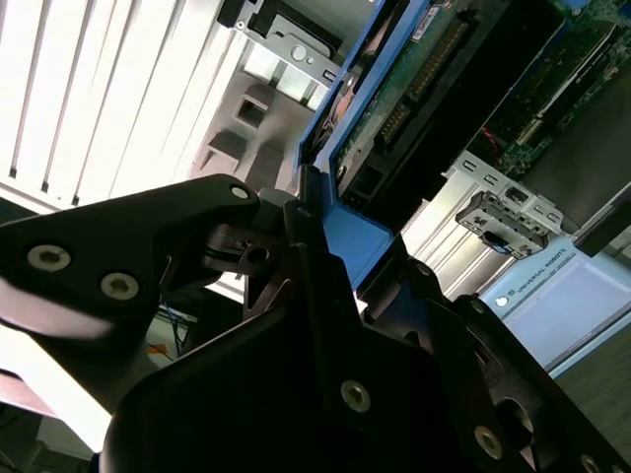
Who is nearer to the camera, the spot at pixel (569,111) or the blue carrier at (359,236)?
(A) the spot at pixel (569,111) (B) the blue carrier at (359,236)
B
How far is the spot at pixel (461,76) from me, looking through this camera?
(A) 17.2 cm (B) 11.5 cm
B
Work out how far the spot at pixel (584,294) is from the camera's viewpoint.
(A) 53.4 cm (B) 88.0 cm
A
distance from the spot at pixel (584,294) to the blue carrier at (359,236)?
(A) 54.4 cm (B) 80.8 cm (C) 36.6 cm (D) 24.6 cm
A
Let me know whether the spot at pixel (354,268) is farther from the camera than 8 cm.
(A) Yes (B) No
A
